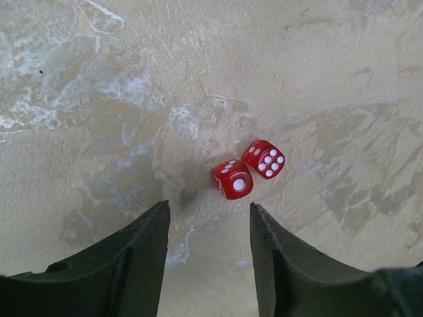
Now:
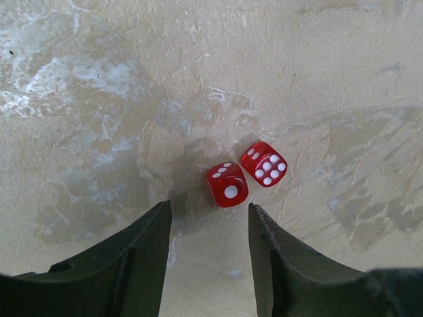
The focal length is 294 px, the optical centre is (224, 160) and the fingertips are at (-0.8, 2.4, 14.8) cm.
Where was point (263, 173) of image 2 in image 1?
[265, 166]
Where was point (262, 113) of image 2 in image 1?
[259, 115]
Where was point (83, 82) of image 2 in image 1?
[104, 95]
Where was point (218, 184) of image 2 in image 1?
[226, 179]
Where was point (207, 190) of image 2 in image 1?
[215, 186]
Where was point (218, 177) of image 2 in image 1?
[226, 173]
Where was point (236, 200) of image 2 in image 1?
[242, 193]
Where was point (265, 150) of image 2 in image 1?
[265, 146]
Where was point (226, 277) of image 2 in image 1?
[236, 268]
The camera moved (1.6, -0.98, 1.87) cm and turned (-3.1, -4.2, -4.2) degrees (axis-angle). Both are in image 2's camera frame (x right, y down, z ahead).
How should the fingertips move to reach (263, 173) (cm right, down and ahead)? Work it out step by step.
Match in image 1: (265, 166)
Lens distortion: small
With the camera's turn undone = (265, 166) rotated by (3.1, 4.2, 4.2) degrees = (287, 154)
Disparity in x = 287 − 263 = 24 px
Pixels from centre = 287 − 224 = 63 px
Depth = (focal length × move right − pixels from centre × move ahead) / disparity = (294 × 1.6 − 63 × 1.87) / 24 = (470.4 − 117.81) / 24 = 352.59 / 24 = 14.7 cm
Right of the camera = (x − centre x) × depth / focal length = (263 − 224) × 14.7 / 294 = 1.9 cm
Down from the camera = (y − centre y) × depth / focal length = (173 − 160) × 14.7 / 294 = 0.7 cm
From the fingertips = (right, down, depth) − fingertips = (1.9, 0.7, 14.7) − (-0.8, 2.4, 14.8) = (2.7, -1.7, -0.1) cm
Is that point where the fingertips would close? maybe
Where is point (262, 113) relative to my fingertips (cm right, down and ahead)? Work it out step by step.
Match in image 1: (259, 115)
Lens distortion: small
With the camera's turn undone = (259, 115) rotated by (3.1, 4.2, 4.2) degrees = (285, 101)
Disparity in x = 285 − 262 = 23 px
Pixels from centre = 285 − 224 = 61 px
Depth = (focal length × move right − pixels from centre × move ahead) / disparity = (294 × 1.6 − 61 × 1.87) / 23 = (470.4 − 114.07) / 23 = 356.33 / 23 = 15.5 cm
Right of the camera = (x − centre x) × depth / focal length = (262 − 224) × 15.5 / 294 = 2.0 cm
Down from the camera = (y − centre y) × depth / focal length = (113 − 160) × 15.5 / 294 = -2.5 cm
From the fingertips = (right, down, depth) − fingertips = (2.0, -2.5, 15.5) − (-0.8, 2.4, 14.8) = (2.8, -4.9, 0.7) cm
Is that point where the fingertips would close? no
